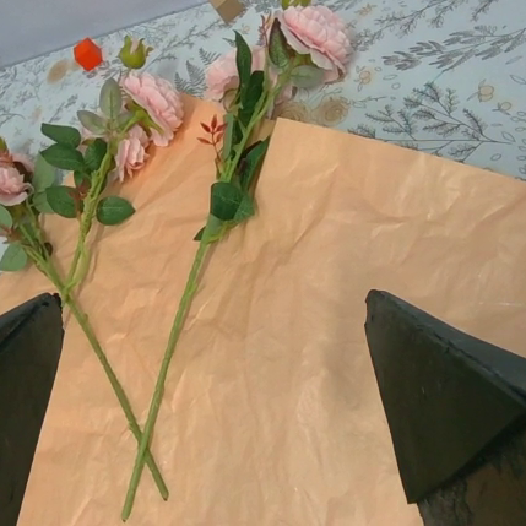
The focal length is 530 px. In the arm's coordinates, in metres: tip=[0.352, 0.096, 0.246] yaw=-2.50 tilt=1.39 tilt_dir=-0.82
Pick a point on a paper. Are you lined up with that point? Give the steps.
Paper: at (522, 263)
Where the gripper would land if lowered vertically: (411, 418)
Offset right in the picture ≈ 0.082 m
Offset up in the picture ≈ 0.075 m
Picture right, in the arm's axes = (cos(yaw), sin(yaw)) = (cos(-2.50), sin(-2.50)) = (-0.801, -0.598)
Picture up, in the arm's axes = (-sin(yaw), cos(yaw)) = (0.598, -0.801)
Move = offset right × picture right + offset up × picture up = 0.082 × (-0.801, -0.598) + 0.075 × (0.598, -0.801) = (-0.021, -0.109) m
New position = tip + move = (0.352, 0.096) + (-0.021, -0.109) = (0.331, -0.013) m
Length of the move = √((-0.021)² + (-0.109)²) = 0.111 m
Lined up (within 0.02 m)? 0.111 ≥ 0.02, so no
